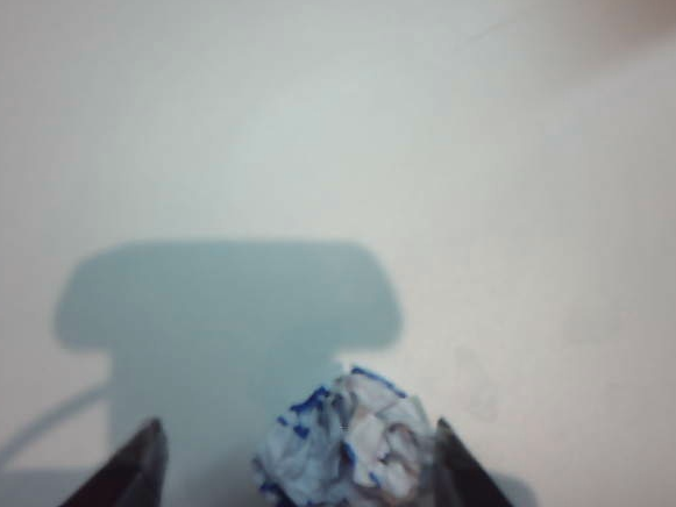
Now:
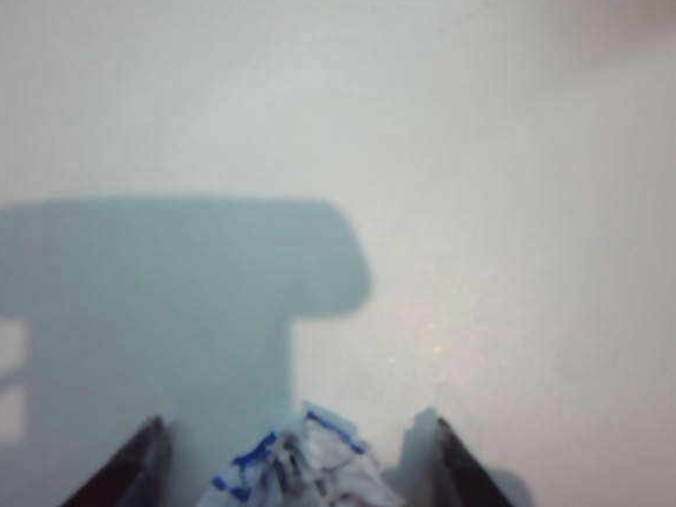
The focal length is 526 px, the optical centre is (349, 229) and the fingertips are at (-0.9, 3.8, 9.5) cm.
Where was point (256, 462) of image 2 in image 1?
[310, 409]
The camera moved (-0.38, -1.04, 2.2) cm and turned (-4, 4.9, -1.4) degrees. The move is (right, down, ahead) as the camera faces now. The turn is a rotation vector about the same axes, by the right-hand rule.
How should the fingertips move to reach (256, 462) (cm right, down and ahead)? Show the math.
Match in image 1: (310, 409)
Lens distortion: small
Corrected for the turn = (310, 409) rotated by (4, -4.9, 1.4) degrees = (262, 369)
Parallax in y = 369 − 462 = -93 px
Pixels from centre = 369 − 229 = 140 px
Depth = (focal length × move down − pixels from centre × move ahead) / parallax = (526 × (-1.04) − 140 × 2.2) / (-93) = (-547.04 − 308) / (-93) = -855.04 / (-93) = 9.2 cm
Right of the camera = (x − centre x) × depth / focal length = (256 − 349) × 9.2 / 526 = -1.6 cm
Down from the camera = (y − centre y) × depth / focal length = (462 − 229) × 9.2 / 526 = 4.1 cm
Offset = (right, down, depth) − fingertips = (-1.6, 4.1, 9.2) − (-0.9, 3.8, 9.5) = (-0.7, 0.3, -0.3) cm
Would the fingertips close on that exact spot? yes
